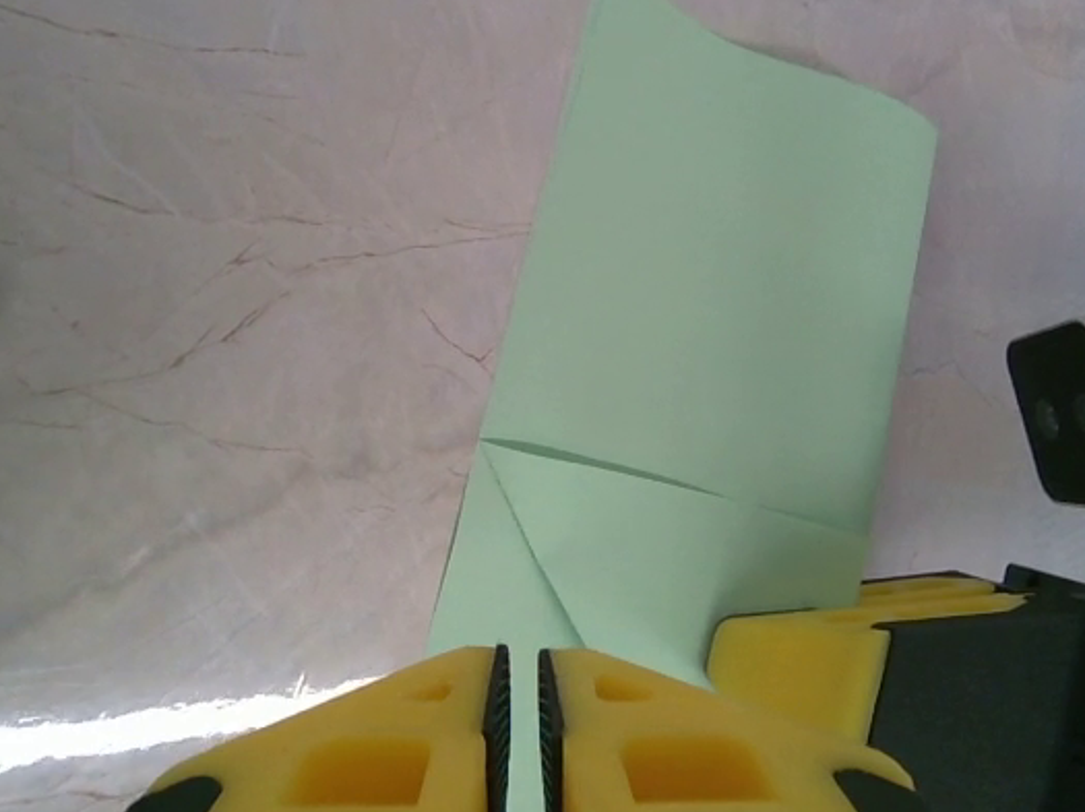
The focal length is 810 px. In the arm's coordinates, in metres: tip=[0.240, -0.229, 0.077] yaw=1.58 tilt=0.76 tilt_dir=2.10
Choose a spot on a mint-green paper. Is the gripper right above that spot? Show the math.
Mint-green paper: at (678, 461)
Spot straight below the gripper: (298, 560)
Offset right in the image ≈ 0.096 m
Offset up in the image ≈ 0.005 m
Image right, in the arm's axes = (cos(yaw), sin(yaw)) = (cos(1.58), sin(1.58)) = (-0.009, 1.000)
Image up, in the arm's axes = (-sin(yaw), cos(yaw)) = (-1.000, -0.009)
Move = offset right · image right + offset up · image up = 0.096 · (-0.009, 1.000) + 0.005 · (-1.000, -0.009) = (-0.006, 0.096) m
Goal = tip + move = (0.240, -0.229) + (-0.006, 0.096) = (0.234, -0.133) m
Distance to move = √((-0.006)² + 0.096²) = 0.096 m
Lined up (within 0.02 m)? 0.096 ≥ 0.02, so no
